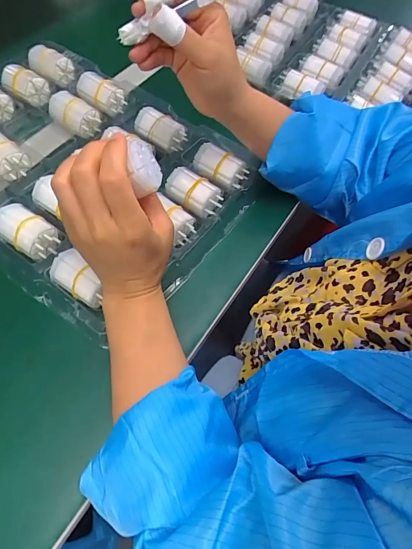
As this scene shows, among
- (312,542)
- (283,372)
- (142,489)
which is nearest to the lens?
(312,542)

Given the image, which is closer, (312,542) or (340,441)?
(312,542)

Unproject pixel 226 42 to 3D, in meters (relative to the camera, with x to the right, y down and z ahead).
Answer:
(0.020, -0.218, 0.338)

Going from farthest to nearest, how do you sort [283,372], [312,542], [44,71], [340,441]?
[44,71], [283,372], [340,441], [312,542]

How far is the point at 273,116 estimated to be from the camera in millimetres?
377

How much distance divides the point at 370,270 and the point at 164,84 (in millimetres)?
379

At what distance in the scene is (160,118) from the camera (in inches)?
17.73

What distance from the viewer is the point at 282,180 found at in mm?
407

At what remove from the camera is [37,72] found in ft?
1.692

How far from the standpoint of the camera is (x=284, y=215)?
452mm

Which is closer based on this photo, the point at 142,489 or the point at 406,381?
the point at 406,381

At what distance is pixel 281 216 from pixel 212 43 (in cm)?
20.8

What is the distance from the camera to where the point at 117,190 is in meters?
0.243

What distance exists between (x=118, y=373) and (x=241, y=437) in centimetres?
13.0

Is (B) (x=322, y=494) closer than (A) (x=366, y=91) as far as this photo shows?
Yes

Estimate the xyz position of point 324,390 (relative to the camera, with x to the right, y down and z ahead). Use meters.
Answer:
(0.082, 0.080, 0.248)

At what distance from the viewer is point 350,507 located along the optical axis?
17.2 cm

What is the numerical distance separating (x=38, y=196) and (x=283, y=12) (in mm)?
504

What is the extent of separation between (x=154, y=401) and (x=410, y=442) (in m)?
0.164

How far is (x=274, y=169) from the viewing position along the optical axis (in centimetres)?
38.8

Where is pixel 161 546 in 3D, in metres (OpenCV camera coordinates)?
(-0.026, 0.160, 0.211)

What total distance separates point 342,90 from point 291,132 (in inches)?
9.64

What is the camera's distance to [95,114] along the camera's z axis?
0.457 metres
